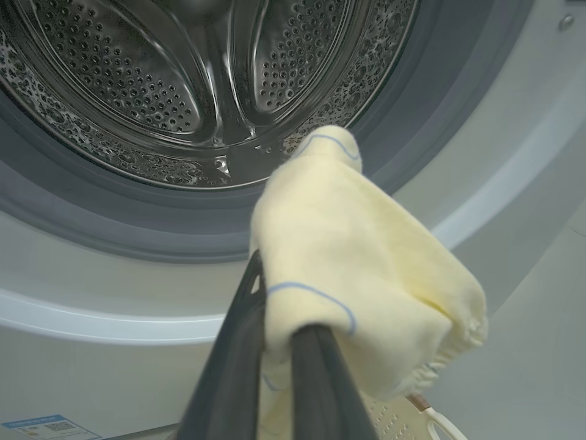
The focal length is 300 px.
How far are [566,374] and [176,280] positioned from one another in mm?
591

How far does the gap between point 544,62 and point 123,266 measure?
0.31 meters

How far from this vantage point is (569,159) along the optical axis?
21.8 centimetres

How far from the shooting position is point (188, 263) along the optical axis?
22.8cm

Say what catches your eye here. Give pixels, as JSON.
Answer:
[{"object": "steel drum", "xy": [159, 91]}, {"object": "garment", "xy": [361, 269]}]

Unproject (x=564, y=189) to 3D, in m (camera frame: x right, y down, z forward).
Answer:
(0.209, -0.024, 0.238)

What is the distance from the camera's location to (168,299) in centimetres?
24.9

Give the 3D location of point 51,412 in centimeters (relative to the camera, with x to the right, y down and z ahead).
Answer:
(-26.3, 21.1, 30.6)

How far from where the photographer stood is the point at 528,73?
184 mm

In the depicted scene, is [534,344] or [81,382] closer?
[81,382]

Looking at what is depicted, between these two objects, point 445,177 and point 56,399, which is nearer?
point 445,177

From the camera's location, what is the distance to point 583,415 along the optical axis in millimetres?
426

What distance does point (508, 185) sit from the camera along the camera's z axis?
23.7cm

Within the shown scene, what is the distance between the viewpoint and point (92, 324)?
231 mm

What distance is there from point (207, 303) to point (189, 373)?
91 mm

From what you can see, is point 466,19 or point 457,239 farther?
point 457,239

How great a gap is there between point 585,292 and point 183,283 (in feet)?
2.40

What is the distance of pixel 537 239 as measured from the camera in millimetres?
278
